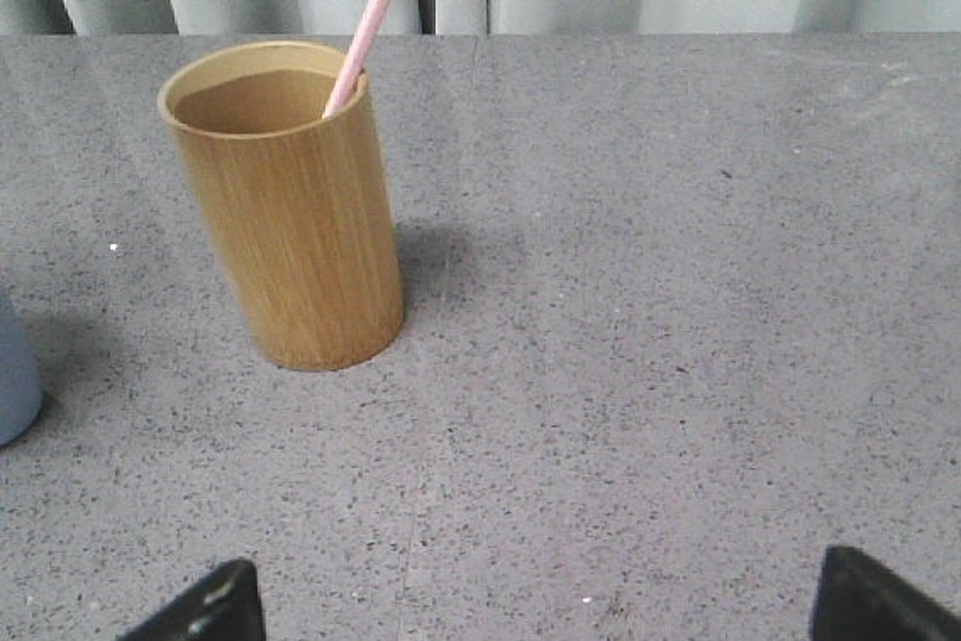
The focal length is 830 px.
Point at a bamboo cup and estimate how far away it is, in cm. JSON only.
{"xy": [288, 182], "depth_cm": 32.8}
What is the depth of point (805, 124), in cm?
55.8
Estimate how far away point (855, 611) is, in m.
0.102
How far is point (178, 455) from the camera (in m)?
0.373
